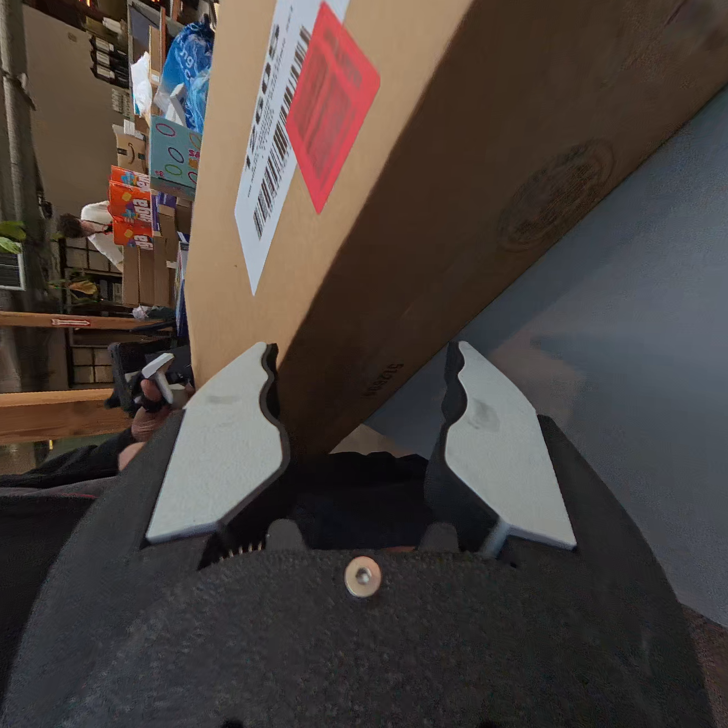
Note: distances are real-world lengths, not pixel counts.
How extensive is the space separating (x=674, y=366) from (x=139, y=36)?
195.12 inches

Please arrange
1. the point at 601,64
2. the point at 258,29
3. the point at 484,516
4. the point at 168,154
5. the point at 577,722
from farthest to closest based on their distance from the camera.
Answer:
the point at 168,154, the point at 258,29, the point at 601,64, the point at 484,516, the point at 577,722

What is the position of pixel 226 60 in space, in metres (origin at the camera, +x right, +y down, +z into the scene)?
(-0.117, -0.258, 0.260)

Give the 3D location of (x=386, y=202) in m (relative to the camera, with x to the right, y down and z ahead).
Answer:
(0.008, -0.055, 0.104)

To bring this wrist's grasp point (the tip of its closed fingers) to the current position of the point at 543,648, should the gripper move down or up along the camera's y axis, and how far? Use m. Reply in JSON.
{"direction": "down", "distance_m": 0.049}

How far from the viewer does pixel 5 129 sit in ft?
14.54

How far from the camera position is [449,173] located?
0.10 meters

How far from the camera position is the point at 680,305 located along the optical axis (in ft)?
0.41

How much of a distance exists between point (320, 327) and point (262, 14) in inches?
8.03

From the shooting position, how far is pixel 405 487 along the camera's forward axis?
0.30 m

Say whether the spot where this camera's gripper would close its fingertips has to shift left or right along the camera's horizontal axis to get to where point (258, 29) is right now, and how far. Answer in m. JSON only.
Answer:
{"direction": "left", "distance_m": 0.066}

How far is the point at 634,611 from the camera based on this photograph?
0.05m

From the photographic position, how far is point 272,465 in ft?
0.24

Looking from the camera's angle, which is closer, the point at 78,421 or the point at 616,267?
the point at 616,267

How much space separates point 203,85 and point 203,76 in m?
0.03

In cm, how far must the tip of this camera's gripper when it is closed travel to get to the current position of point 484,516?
9.4

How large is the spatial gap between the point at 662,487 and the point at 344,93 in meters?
0.20

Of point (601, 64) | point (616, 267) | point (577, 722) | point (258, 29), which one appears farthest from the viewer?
point (258, 29)

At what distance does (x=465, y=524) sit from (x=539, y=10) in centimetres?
12.2

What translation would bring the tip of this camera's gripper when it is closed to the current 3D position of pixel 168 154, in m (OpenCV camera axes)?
(-0.284, -0.296, 0.302)

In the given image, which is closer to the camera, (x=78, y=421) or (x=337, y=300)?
(x=337, y=300)

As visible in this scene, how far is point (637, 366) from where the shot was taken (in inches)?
5.34

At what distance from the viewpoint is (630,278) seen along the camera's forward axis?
0.14m

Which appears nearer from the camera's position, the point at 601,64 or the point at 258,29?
the point at 601,64

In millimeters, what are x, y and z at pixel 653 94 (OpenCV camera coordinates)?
(99, -92, 104)

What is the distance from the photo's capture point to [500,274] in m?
0.17

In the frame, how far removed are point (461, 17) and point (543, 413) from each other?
0.16 meters
